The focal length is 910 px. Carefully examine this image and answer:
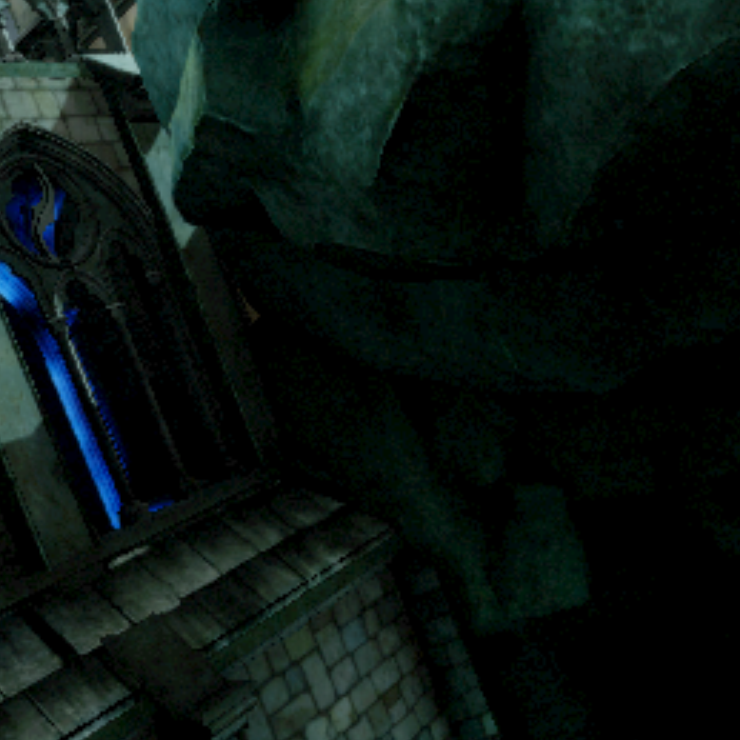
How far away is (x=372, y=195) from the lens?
6.38 metres

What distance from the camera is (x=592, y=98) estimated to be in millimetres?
4975

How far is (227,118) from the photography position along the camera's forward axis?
6.65m

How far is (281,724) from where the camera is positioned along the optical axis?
9.24 m

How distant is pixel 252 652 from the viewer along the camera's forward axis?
907 centimetres

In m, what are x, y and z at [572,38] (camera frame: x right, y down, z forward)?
(0.98, -1.63, 4.85)

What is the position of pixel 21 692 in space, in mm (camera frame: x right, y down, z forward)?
(-3010, 2785, 7390)

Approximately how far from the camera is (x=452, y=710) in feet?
36.9

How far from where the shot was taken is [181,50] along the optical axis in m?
7.94

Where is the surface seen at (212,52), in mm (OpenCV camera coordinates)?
(-1151, -2214, 6629)

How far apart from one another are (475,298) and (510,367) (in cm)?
62

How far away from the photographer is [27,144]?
10.1m

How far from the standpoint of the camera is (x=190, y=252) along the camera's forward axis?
11.1 metres
